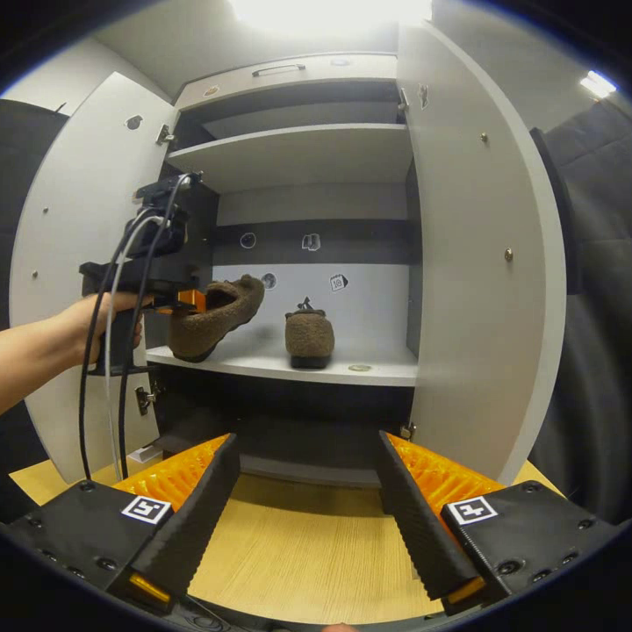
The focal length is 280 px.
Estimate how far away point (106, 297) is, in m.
0.22
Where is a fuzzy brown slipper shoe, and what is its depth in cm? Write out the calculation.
Position in the image: (310, 336)
Endpoints: (285, 332), (333, 332)
Span in the image = 333 − 285 = 48 px
Physical span ≈ 7.0 cm
Depth = focal length × physical span ÷ span in the image = 280 × 7.0 ÷ 48 = 40.8 cm
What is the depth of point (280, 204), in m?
0.66
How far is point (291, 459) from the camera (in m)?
0.43
